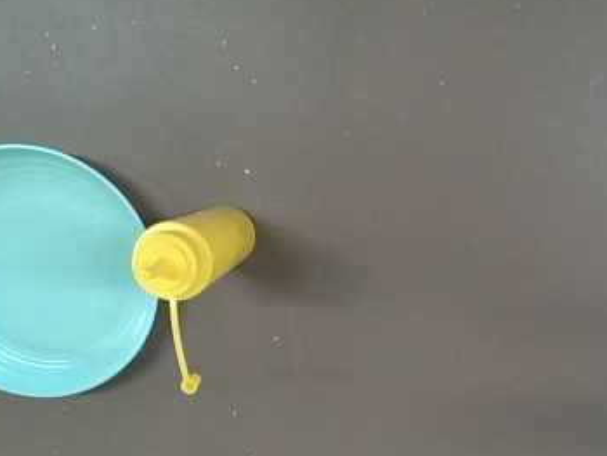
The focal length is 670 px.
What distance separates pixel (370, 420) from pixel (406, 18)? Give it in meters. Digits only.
0.321

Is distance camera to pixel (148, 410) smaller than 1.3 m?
yes

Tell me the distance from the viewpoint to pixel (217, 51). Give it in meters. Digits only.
0.531

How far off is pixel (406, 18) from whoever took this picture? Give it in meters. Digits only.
0.509

